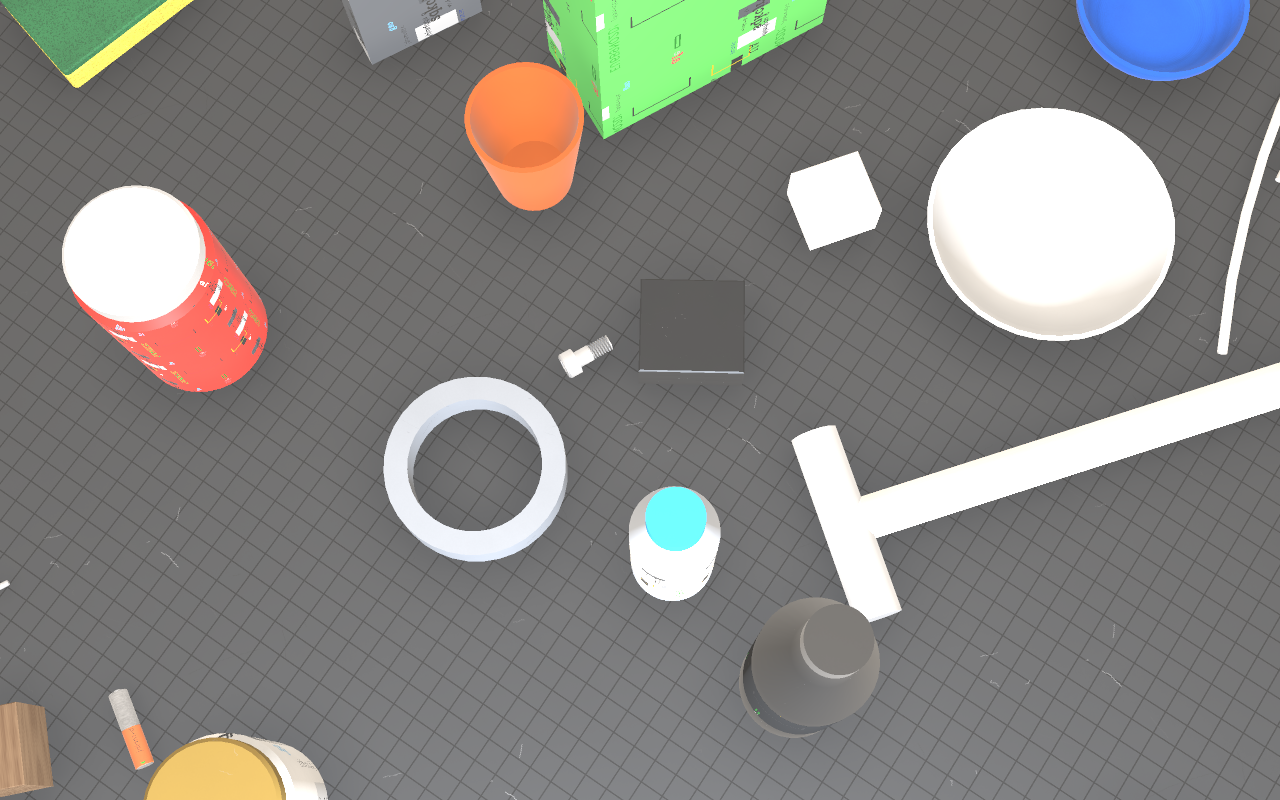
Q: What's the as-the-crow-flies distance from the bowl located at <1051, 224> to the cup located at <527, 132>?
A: Approx. 318 millimetres.
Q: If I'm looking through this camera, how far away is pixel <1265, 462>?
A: Approx. 949 millimetres.
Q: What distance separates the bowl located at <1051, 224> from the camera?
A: Approx. 981 millimetres.
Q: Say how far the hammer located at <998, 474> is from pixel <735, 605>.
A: Approx. 165 millimetres.
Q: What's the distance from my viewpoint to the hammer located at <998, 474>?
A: Approx. 922 millimetres.
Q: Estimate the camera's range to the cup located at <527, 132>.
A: Approx. 987 millimetres.
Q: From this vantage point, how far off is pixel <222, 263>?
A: Approx. 865 millimetres.
